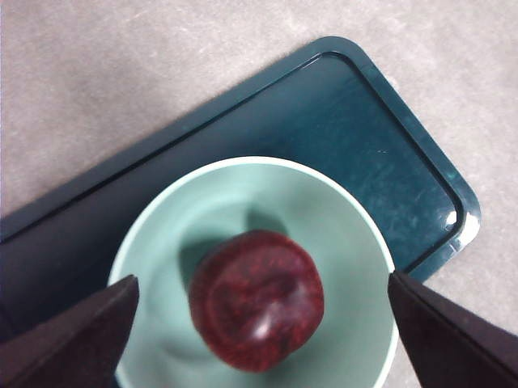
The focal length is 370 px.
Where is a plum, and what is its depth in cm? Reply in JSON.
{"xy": [256, 301], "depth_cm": 15.1}
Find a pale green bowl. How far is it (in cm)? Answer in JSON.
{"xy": [340, 234], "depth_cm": 18.0}
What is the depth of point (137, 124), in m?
0.22
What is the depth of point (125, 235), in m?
0.20
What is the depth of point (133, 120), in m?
0.22
